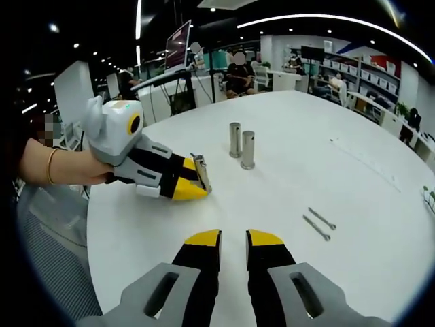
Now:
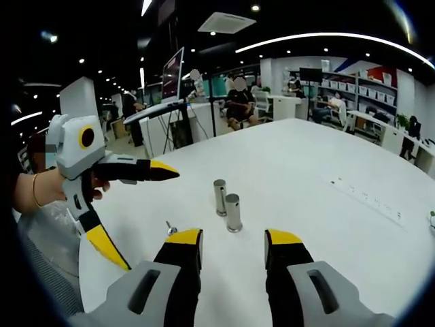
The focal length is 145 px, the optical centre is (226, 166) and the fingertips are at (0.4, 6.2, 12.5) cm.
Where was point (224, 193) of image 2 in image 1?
[239, 132]
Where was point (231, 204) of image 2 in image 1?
[247, 137]
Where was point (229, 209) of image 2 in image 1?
[244, 146]
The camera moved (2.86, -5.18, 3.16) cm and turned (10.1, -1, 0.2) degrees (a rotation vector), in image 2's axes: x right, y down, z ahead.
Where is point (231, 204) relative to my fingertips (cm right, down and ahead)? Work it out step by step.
Match in image 1: (247, 137)
Lens distortion: small
Without the rotation = (247, 137) rotated by (-10.1, 1, -0.2) degrees = (249, 163)
Disparity in y = 163 - 204 = -41 px
Pixels from centre = 163 - 166 = -3 px
Depth = (focal length · move down - pixels from centre · move ahead) / disparity = (145 · (-5.18) - (-3) · 3.16) / (-41) = (-751.1 - (-9.48)) / (-41) = -741.62 / (-41) = 18.1 cm
Right of the camera = (x - centre x) · depth / focal length = (231 - 226) · 18.1 / 145 = 0.6 cm
Down from the camera = (y - centre y) · depth / focal length = (204 - 166) · 18.1 / 145 = 4.7 cm
Offset = (right, down, depth) - fingertips = (0.6, 4.7, 18.1) - (0.4, 6.2, 12.5) = (0.2, -1.5, 5.6) cm
Would closing now pinch that exact spot? no
